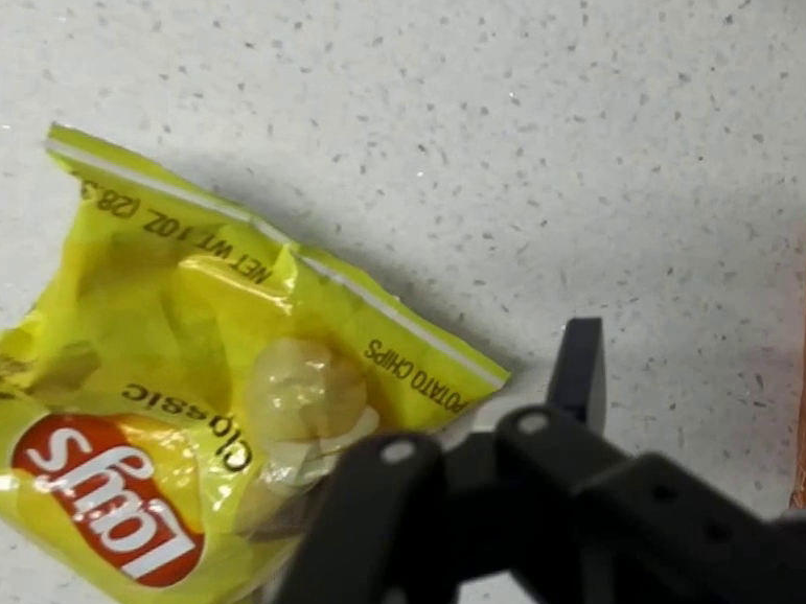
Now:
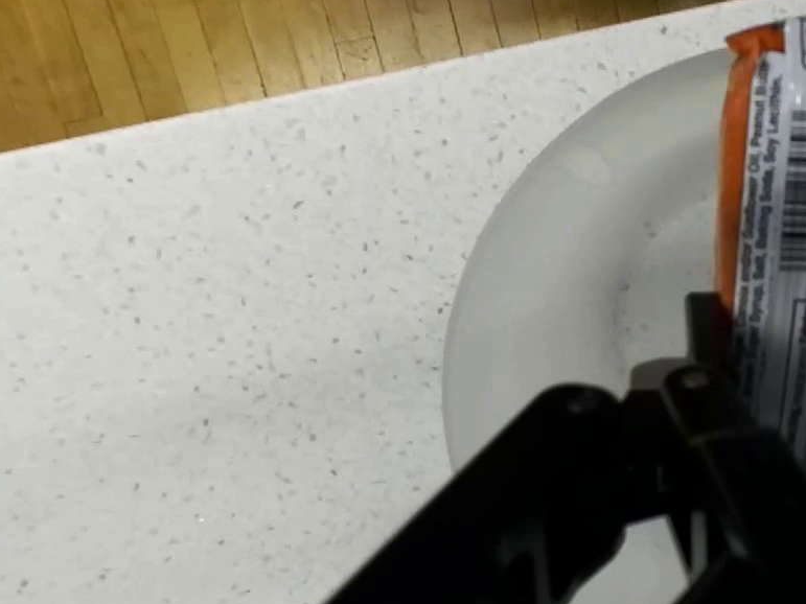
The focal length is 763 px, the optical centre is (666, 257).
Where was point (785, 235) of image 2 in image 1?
moved
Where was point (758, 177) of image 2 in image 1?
moved
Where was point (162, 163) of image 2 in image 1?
out of view
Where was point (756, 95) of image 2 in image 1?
moved
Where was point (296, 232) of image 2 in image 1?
out of view
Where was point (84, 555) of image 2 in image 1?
out of view
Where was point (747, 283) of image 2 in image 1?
moved
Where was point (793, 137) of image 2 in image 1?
moved
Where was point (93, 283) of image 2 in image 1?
out of view
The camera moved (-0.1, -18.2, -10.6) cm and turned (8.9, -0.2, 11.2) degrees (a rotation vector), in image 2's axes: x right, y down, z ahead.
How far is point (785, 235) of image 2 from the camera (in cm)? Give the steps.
In image 1: it moved, so can't triangulate
Depth ~ 14.7 cm
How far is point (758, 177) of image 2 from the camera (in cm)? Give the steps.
In image 1: it moved, so can't triangulate
Depth ~ 14.4 cm
